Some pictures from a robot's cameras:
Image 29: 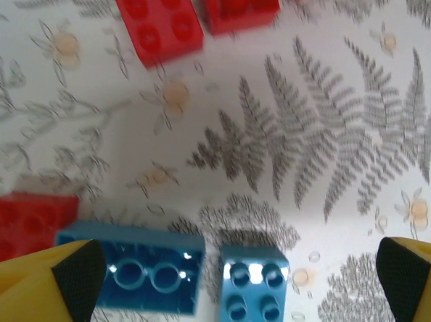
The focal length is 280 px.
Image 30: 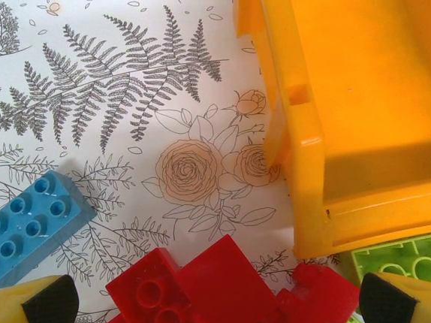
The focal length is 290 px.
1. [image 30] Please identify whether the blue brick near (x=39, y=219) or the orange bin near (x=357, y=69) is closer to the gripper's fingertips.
blue brick
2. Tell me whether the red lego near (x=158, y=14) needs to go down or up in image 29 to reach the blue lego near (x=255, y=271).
down
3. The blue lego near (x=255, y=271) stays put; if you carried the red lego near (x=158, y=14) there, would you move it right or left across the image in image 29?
right
